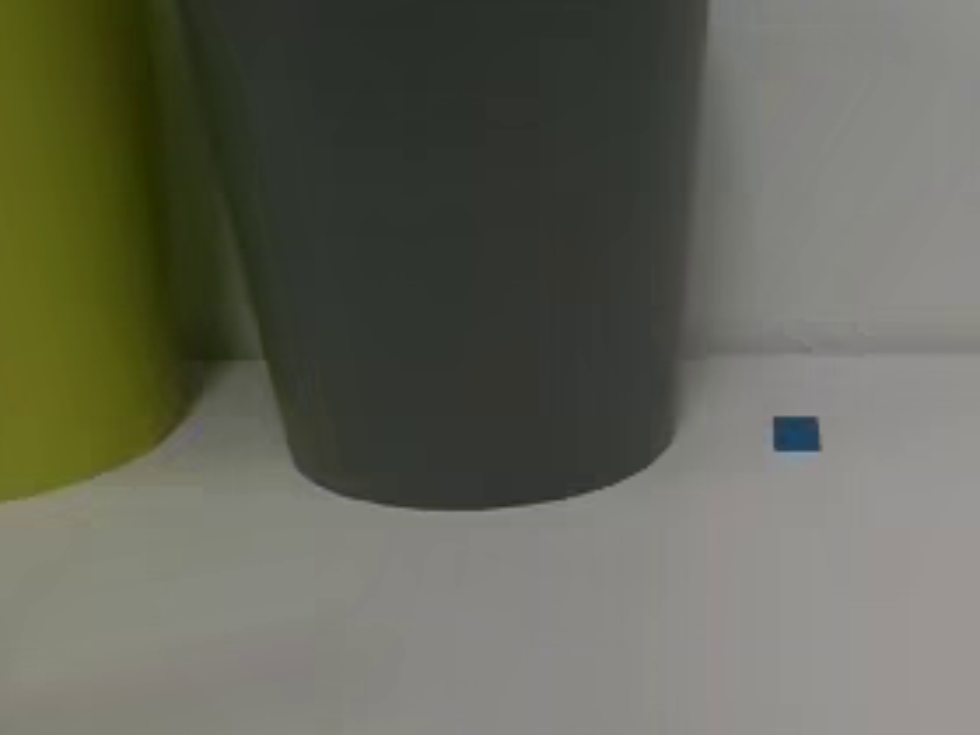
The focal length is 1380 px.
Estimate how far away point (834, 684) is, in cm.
39.7
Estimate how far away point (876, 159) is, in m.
0.629
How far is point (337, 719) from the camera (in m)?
0.379
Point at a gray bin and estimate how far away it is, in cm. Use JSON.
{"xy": [453, 134], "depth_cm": 43.3}
